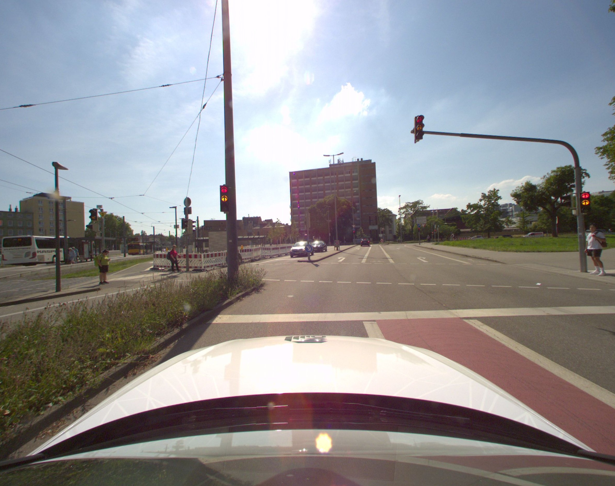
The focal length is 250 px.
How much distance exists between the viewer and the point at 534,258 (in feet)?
49.9

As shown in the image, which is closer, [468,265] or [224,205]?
[224,205]

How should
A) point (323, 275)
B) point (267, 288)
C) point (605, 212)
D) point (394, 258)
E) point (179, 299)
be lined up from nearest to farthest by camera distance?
point (179, 299)
point (267, 288)
point (323, 275)
point (394, 258)
point (605, 212)

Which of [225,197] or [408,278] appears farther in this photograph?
[408,278]

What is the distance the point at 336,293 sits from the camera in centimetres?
721

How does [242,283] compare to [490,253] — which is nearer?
[242,283]

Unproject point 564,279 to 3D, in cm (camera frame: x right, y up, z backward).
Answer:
(879, -125, -888)

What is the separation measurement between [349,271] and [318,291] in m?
4.82

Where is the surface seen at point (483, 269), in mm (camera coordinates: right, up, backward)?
(8070, -1225, -11814)

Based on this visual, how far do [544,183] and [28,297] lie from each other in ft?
192

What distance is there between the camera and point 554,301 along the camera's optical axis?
6008 mm

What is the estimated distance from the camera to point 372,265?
48.0 ft

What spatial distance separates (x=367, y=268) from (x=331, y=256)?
9.78m

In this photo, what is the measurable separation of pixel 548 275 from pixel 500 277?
1.91m

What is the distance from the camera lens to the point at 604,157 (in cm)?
2836

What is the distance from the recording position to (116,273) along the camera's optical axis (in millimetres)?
15340

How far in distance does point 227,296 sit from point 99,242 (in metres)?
37.0

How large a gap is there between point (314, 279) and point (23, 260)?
106 feet

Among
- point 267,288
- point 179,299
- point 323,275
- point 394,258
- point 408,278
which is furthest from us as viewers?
point 394,258

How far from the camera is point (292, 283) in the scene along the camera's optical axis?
897 centimetres

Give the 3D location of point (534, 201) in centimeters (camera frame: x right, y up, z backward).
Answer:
(3603, 657, -4094)

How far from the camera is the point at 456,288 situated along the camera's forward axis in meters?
7.73

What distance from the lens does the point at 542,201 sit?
133 ft
